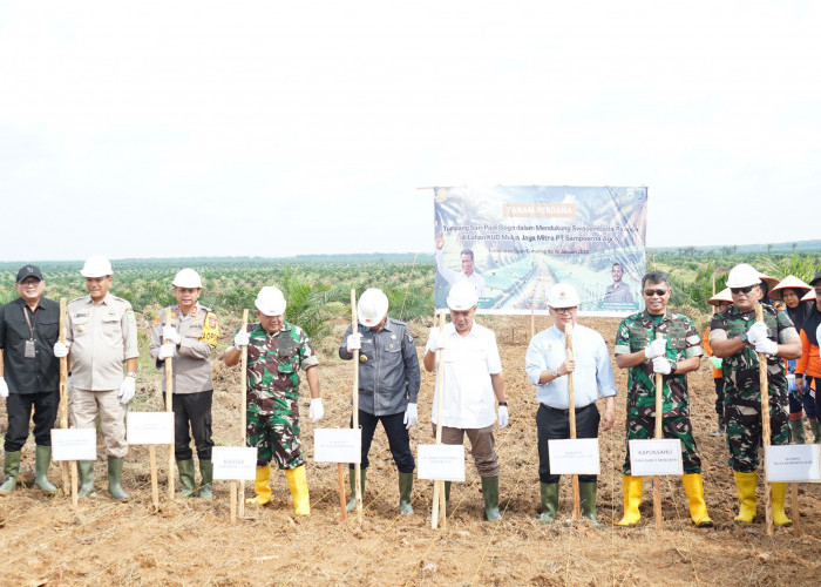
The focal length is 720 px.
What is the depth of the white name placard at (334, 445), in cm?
550.0
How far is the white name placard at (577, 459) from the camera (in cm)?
527.0
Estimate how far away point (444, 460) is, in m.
5.316
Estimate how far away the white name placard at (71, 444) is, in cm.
578.5
